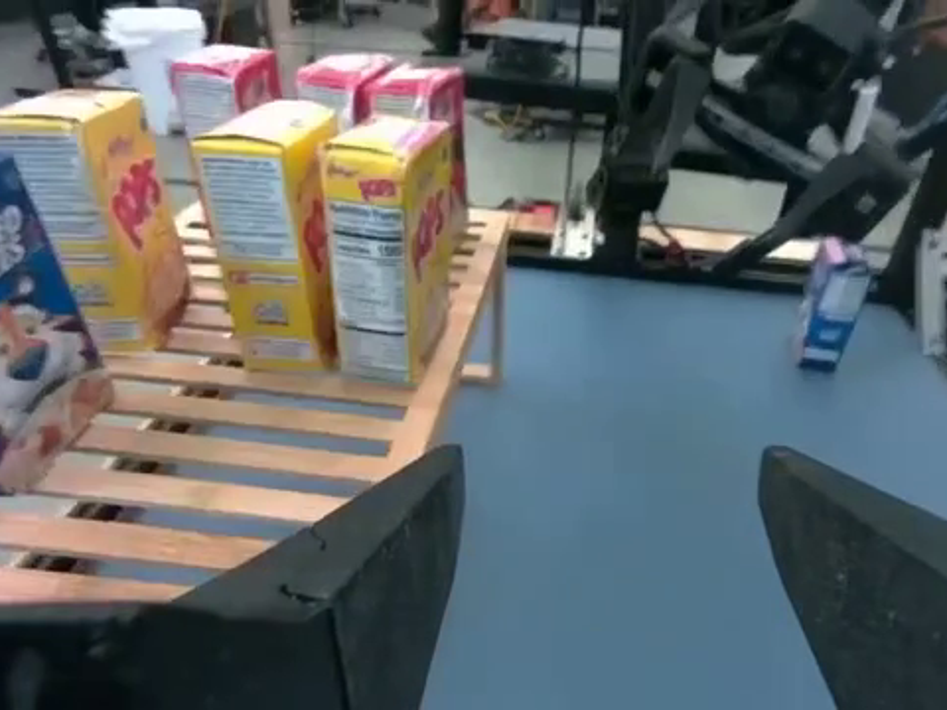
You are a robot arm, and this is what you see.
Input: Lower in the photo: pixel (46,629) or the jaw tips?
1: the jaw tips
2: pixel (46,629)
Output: 2
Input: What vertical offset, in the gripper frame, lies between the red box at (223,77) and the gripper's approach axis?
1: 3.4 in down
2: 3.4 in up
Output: 2
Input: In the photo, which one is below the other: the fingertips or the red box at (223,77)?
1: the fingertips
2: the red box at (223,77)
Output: 1
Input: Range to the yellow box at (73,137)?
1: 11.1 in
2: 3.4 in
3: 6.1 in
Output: 1
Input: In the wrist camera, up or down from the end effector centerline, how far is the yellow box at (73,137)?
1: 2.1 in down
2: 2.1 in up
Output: 2
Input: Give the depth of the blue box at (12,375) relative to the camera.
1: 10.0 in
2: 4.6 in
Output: 1
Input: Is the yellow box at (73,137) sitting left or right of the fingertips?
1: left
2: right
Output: 1
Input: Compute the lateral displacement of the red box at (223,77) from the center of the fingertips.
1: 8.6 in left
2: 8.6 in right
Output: 1
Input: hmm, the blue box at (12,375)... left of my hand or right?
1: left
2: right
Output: 1
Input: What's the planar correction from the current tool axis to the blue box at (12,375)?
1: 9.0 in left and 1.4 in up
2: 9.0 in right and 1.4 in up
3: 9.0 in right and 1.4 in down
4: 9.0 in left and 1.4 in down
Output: 4
